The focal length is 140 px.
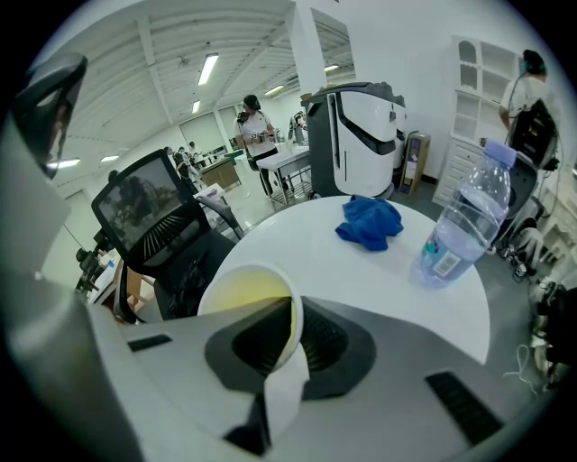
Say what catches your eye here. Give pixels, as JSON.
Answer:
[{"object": "yellow-lined cup", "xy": [239, 293]}]

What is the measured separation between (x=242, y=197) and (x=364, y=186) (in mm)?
2352

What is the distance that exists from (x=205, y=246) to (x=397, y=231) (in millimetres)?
785

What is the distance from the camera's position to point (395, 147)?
0.863 meters

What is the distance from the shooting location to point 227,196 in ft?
9.379

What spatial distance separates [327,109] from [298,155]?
2.138 ft

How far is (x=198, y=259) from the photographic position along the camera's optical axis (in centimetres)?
54.5

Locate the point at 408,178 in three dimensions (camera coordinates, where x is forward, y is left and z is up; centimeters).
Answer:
(113.0, -120.4, 53.8)

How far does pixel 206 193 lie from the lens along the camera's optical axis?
43.48 inches

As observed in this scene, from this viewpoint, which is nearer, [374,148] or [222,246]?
[222,246]

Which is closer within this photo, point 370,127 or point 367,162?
point 370,127

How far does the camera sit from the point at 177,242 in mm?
594

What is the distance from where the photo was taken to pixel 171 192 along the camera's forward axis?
519mm

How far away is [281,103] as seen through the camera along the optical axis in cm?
406.6

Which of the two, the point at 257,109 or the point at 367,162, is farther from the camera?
the point at 257,109

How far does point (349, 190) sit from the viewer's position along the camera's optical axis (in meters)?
1.030

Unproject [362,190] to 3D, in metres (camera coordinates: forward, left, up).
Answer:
(0.962, -0.526, 0.296)

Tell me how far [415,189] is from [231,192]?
3426 millimetres
